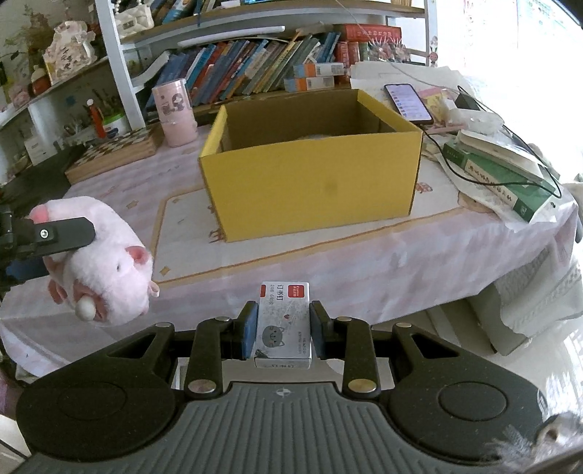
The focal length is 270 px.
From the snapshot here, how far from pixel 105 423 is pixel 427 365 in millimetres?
78

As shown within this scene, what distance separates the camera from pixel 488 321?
2.576 ft

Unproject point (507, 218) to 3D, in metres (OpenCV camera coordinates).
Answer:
(0.330, -0.035, 0.297)

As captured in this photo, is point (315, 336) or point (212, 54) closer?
point (315, 336)

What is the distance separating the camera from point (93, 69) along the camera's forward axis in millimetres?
641

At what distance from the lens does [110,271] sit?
0.421ft

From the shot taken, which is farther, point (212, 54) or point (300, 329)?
point (212, 54)

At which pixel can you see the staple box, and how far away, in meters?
[283, 325], 0.120 meters

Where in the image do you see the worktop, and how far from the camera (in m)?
(364, 263), 0.295 m

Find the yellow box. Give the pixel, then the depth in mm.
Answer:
(310,182), 280 mm

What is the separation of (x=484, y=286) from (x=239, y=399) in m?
0.541

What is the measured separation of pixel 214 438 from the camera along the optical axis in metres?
0.040

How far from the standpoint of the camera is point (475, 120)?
43.7cm

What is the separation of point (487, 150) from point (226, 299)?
0.474 meters

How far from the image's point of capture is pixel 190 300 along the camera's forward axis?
0.941 feet

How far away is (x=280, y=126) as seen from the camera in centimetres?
43.2

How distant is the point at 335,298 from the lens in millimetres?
324

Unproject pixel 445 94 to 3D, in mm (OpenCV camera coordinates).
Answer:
(397, -359, 501)

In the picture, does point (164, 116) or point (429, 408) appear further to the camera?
point (164, 116)

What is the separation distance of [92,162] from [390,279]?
0.719 metres
